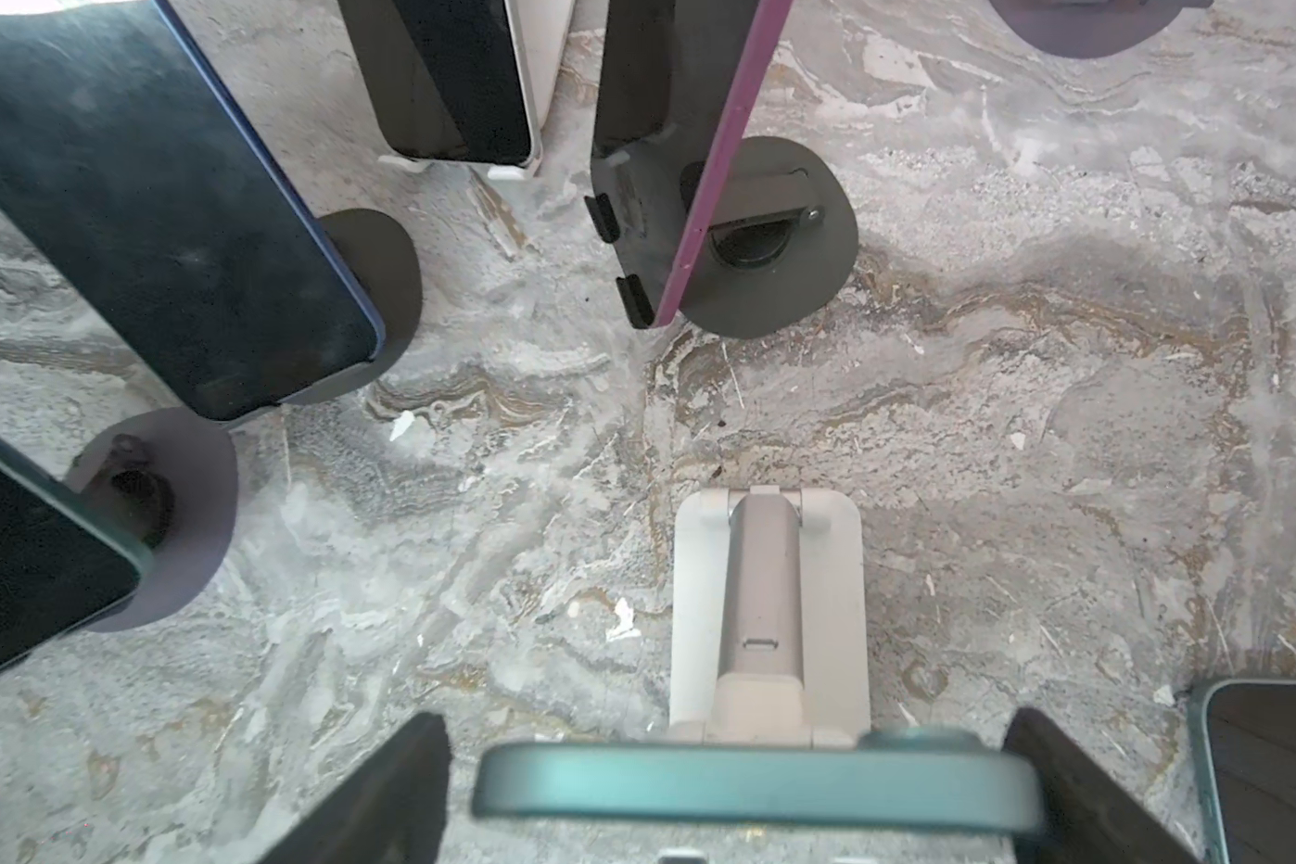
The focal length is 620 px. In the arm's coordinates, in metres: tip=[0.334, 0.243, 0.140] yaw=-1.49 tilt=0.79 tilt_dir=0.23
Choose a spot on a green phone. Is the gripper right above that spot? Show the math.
Green phone: pixel (758, 794)
Going straight down, the gripper lands at: (716, 746)
Offset right in the picture ≈ 0.009 m
Offset up in the picture ≈ -0.001 m
Picture right, in the arm's axes = (cos(yaw), sin(yaw)) = (cos(-1.49), sin(-1.49)) = (0.081, -0.997)
Picture up, in the arm's axes = (-sin(yaw), cos(yaw)) = (0.997, 0.081)
Move = offset right × picture right + offset up × picture up = 0.009 × (0.081, -0.997) + (-0.001) × (0.997, 0.081) = (0.000, -0.009) m
New position = tip + move = (0.334, 0.243) + (0.000, -0.009) = (0.334, 0.234) m
Distance to move = √(0.000² + (-0.009)²) = 0.009 m
Lined up (within 0.02 m)? 0.009 < 0.02, so yes
